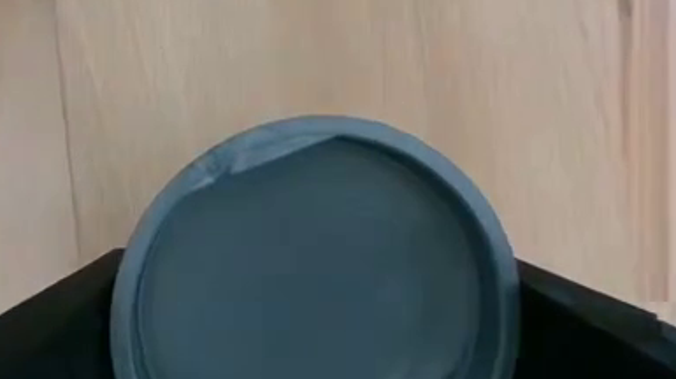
is the camera less than 30 centimetres away from the surface at (467,157) yes
Which is closer to the camera if you compare the surface at (575,235) and the surface at (106,278)? Reply in plain English. Of the surface at (575,235) and the surface at (106,278), the camera is closer to the surface at (106,278).
What is the distance between the surface at (559,78) and the surface at (510,185), measured point to point? Roughly is fine. Reply in plain English. The distance from the surface at (559,78) to the surface at (510,185) is 5 centimetres.
Less than 10 centimetres from the camera: is that where the surface at (510,185) is? no
Depth ordering question: the surface at (627,69) in front of the surface at (559,78) relative to the camera? no
Can you tell how far the surface at (244,304) is from the camera? Roughly is fine. Reply in plain English. By my estimate, the surface at (244,304) is 10 centimetres from the camera.
what's the real distance the surface at (467,157) to the surface at (627,69)
Roughly is fine. Reply in plain English. The surface at (627,69) lies at a distance from the surface at (467,157) of about 13 centimetres.
